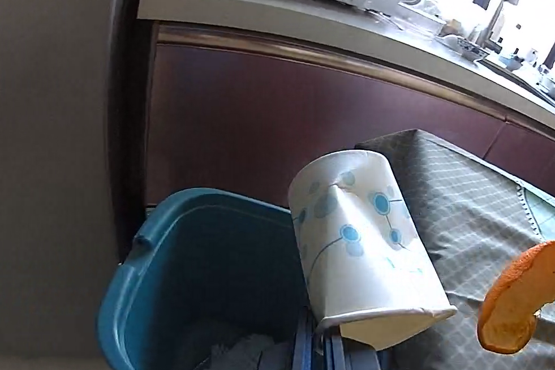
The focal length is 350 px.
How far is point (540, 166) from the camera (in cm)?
86.4
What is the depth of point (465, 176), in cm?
37.8
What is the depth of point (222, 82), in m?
0.449
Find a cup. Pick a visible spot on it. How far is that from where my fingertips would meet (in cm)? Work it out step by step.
Where the fingertips would meet: pixel (314, 318), depth ≈ 13.1 cm
Cup: pixel (362, 253), depth ≈ 12.3 cm
Ahead = object depth - fingertip depth = 12.3 - 13.1 = -0.8 cm
Right of the fingertips ≈ 1.7 cm
Down from the fingertips ≈ -2.6 cm
Straight-line distance = √(ahead² + right² + down²) = √((-0.8)² + 1.7² + (-2.6)²) = 3.2 cm
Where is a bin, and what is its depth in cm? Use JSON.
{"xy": [198, 281], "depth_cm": 34.7}
